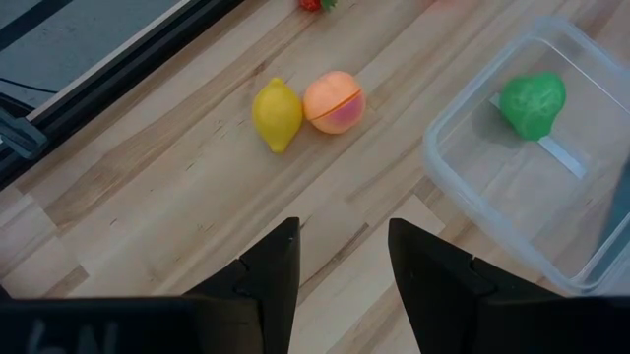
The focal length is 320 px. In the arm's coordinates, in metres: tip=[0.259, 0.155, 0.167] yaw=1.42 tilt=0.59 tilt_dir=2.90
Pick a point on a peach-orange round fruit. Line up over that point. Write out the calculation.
Peach-orange round fruit: at (334, 101)
Where the gripper would land: (317, 249)
Error right in the image ≈ 0.011 m
Error up in the image ≈ 0.116 m
Image right, in the arm's axes = (cos(yaw), sin(yaw)) = (cos(1.42), sin(1.42)) = (0.150, 0.989)
Image up, in the arm's axes = (-sin(yaw), cos(yaw)) = (-0.989, 0.150)
Move = error right × image right + error up × image up = 0.011 × (0.150, 0.989) + 0.116 × (-0.989, 0.150) = (-0.113, 0.028) m
Goal = tip + move = (0.259, 0.155) + (-0.113, 0.028) = (0.146, 0.183) m
Distance to move = √((-0.113)² + 0.028²) = 0.116 m
Lined up before the move (within 0.02 m)? 0.116 ≥ 0.02, so no
